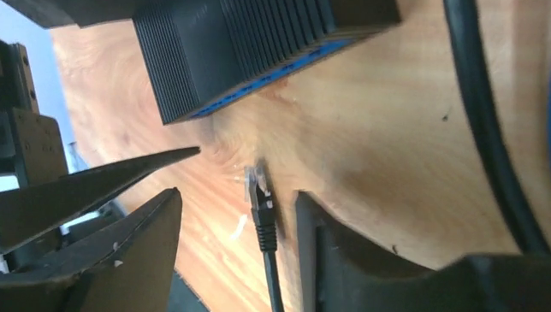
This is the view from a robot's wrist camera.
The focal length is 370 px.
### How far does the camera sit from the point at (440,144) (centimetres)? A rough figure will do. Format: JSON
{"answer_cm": 11}

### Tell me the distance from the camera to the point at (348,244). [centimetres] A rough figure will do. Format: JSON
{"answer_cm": 9}

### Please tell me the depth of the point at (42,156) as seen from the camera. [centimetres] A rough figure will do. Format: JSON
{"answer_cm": 18}

